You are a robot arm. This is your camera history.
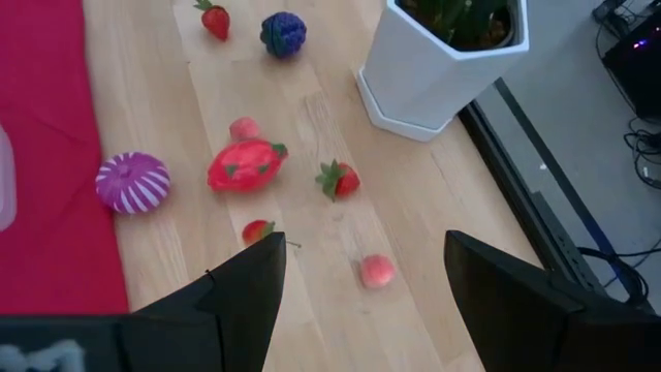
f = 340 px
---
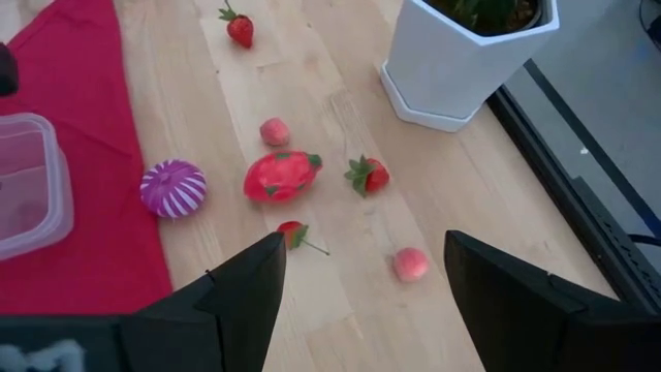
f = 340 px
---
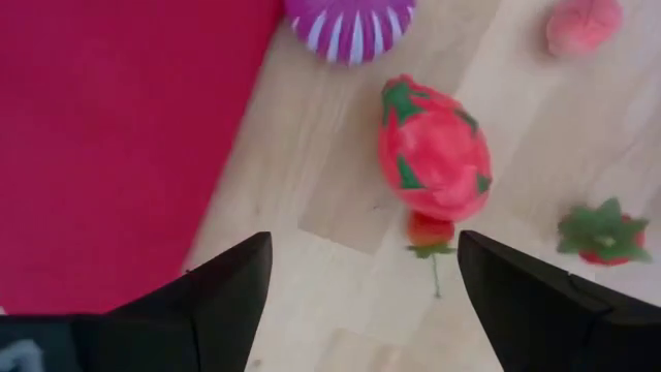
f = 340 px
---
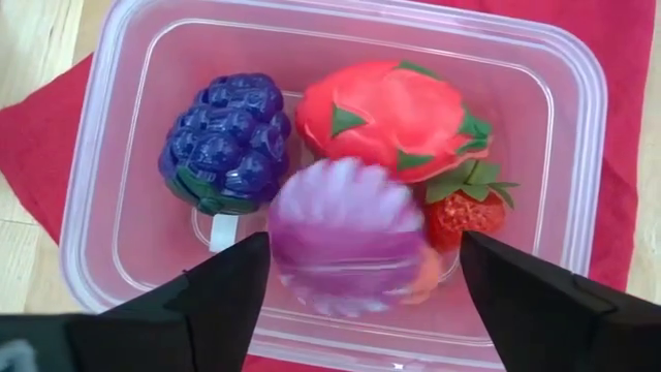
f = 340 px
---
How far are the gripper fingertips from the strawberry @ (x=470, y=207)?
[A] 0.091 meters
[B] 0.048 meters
B
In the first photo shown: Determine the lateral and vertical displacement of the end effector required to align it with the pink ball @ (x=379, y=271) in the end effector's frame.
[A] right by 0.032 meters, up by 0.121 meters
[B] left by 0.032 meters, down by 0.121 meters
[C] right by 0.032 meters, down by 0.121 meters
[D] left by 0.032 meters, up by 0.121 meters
C
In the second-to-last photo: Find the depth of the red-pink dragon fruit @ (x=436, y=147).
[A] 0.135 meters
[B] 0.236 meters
A
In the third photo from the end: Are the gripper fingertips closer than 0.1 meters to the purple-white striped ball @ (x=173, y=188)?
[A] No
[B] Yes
A
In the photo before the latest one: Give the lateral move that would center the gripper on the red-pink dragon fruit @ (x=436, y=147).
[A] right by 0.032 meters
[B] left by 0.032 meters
A
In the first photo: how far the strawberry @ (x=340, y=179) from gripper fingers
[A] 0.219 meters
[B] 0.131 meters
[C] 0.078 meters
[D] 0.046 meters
A
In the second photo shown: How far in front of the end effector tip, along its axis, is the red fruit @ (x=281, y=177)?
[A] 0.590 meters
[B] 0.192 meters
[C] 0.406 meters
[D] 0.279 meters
B
